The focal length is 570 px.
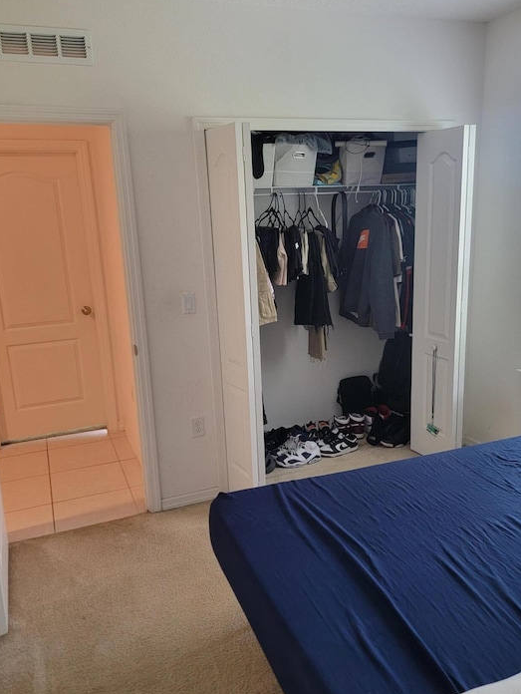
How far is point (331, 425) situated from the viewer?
13.7 ft

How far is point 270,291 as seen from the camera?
3.41m

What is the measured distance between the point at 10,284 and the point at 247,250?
7.40ft

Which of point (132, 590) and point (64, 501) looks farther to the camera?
point (64, 501)

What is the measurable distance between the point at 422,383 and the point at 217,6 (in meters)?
2.42

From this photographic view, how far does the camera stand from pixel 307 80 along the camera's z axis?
3.15 meters

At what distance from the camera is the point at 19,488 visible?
369cm

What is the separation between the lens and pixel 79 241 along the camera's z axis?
434 centimetres

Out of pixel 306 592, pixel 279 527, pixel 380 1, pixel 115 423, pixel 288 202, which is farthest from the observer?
pixel 115 423

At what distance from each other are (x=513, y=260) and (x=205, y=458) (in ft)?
7.17

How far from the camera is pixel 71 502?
347 cm

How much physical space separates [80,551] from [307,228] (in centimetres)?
239

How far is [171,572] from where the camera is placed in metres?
2.72

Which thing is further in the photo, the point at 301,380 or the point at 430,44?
the point at 301,380

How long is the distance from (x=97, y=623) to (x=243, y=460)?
1062 mm

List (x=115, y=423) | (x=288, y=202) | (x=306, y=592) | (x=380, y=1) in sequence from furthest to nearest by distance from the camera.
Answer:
(x=115, y=423), (x=288, y=202), (x=380, y=1), (x=306, y=592)

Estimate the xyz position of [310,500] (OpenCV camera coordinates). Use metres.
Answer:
(0.18, 0.54, 2.03)

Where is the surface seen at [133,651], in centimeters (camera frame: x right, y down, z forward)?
(-49, 117, 223)

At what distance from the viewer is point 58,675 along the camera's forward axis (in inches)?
84.1

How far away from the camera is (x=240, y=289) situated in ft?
9.38

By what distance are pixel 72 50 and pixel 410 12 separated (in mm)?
1841

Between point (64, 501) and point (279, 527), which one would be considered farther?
point (64, 501)

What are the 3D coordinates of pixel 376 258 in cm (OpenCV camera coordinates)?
(74, -57, 366)
